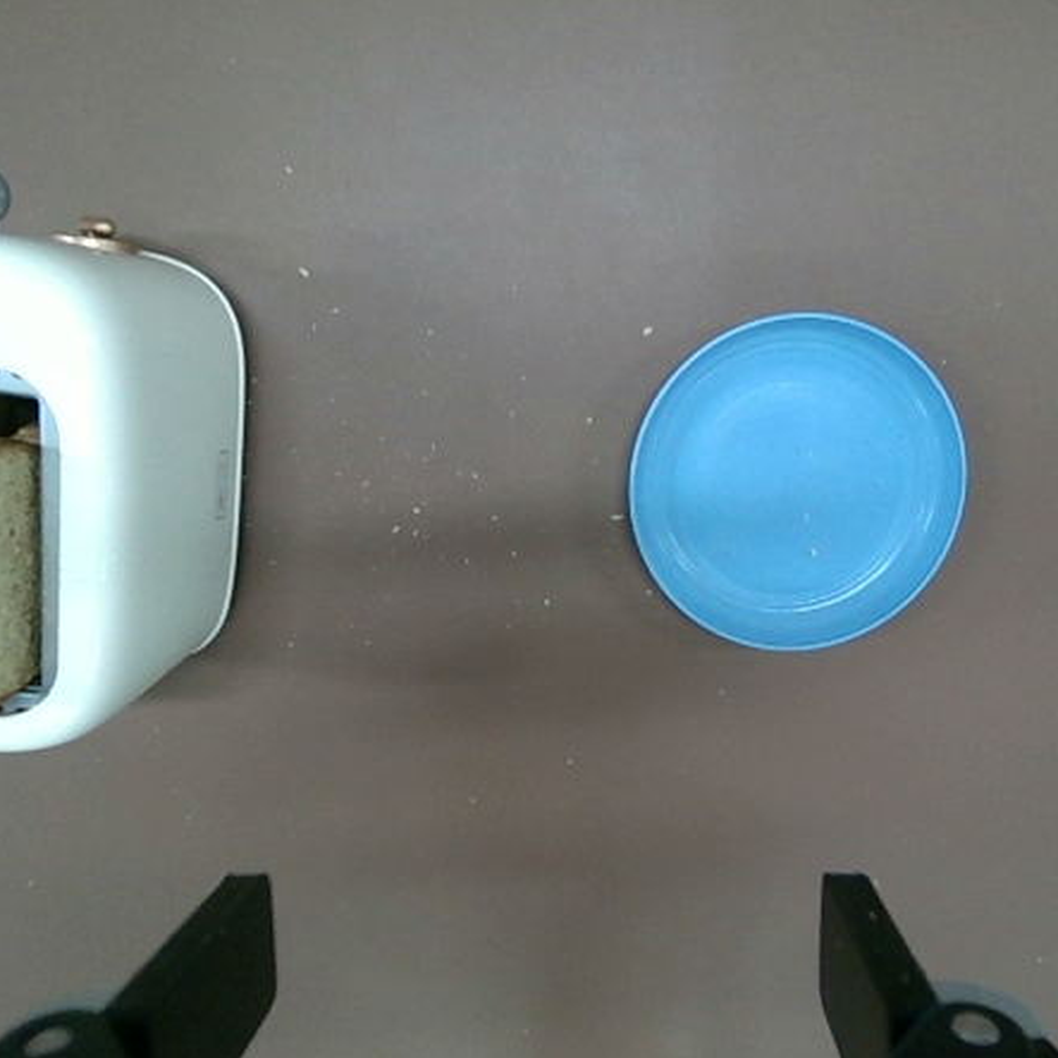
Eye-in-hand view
The 3D distance between the blue plate at (801,462) and the toaster at (94,340) comes to 15 inches.
The blue plate at (801,462) is approximately 8 inches in width.
The blue plate at (801,462) sits 22 inches from the camera.
Looking through the camera, the toaster at (94,340) is about 15 inches away.
